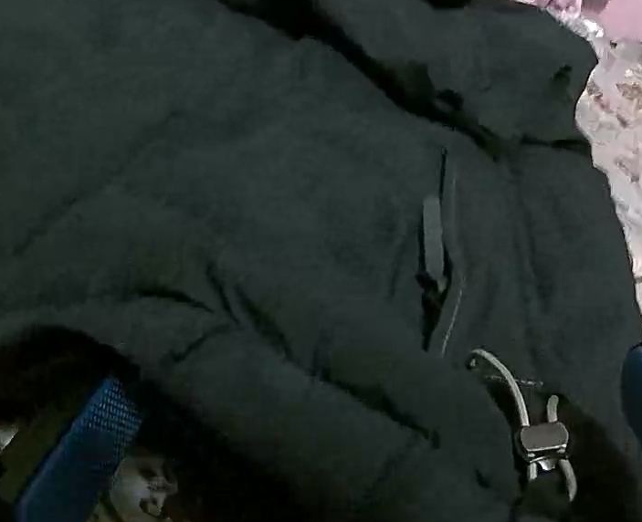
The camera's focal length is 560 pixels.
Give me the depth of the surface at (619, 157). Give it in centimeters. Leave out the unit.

59.5

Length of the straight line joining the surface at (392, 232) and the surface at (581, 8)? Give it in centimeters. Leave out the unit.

128.2

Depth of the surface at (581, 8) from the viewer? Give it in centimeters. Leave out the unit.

117.3

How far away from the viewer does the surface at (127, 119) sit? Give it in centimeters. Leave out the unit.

21.7

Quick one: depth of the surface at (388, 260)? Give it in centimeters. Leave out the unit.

20.8

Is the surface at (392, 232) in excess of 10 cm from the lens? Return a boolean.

True

